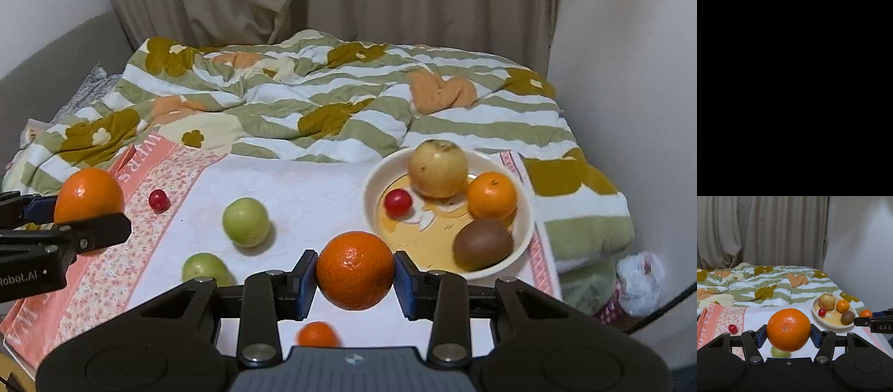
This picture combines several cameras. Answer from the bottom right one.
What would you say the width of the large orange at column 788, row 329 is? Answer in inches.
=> ~2 inches
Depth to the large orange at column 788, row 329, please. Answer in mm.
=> ~120 millimeters
